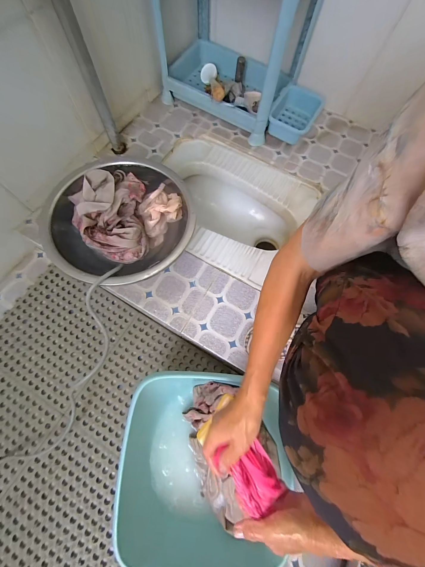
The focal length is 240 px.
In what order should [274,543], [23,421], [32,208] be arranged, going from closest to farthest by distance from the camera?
[274,543] < [23,421] < [32,208]

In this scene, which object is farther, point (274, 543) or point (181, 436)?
point (181, 436)

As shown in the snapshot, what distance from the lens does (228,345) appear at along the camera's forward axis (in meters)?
0.521

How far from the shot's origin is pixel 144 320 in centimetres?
63.8

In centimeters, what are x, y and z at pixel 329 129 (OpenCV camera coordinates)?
(38.5, -50.6, 77.3)

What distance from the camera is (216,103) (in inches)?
27.49

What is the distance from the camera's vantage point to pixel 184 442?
53.1 cm

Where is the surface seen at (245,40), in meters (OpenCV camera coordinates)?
(0.123, -0.910, 0.881)

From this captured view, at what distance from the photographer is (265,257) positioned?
0.619 metres

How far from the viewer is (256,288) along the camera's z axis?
1.884ft

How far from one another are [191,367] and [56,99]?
0.749 metres

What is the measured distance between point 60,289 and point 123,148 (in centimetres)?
45.9

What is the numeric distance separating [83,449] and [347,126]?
1193 mm

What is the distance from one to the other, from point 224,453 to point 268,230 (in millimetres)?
619

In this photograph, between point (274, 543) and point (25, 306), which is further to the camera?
point (25, 306)

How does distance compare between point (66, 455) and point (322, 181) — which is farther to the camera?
point (322, 181)

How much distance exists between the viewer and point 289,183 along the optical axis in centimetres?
69.5

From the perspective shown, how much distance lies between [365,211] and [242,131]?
0.678m

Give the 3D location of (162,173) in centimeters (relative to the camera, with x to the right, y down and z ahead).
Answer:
(-12.4, -27.2, 58.3)

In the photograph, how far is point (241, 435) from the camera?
33.9 cm

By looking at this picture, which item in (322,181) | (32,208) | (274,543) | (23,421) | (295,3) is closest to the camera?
(274,543)

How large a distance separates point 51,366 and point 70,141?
24.07 inches

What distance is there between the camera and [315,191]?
2.270 feet
